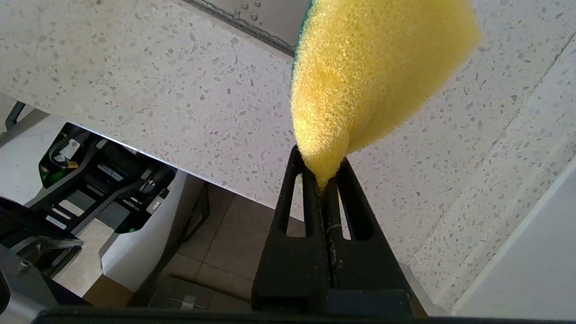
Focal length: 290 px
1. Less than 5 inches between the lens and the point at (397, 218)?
no
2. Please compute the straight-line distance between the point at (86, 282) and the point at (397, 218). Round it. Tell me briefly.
Around 47 inches.
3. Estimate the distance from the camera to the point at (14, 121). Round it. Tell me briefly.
Roughly 33 inches.
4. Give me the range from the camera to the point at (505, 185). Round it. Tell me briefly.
8 inches.
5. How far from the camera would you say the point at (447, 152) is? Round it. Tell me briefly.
Roughly 8 inches from the viewpoint.
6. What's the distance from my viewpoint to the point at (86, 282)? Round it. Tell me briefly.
40 inches or so.
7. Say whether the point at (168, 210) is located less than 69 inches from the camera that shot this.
yes
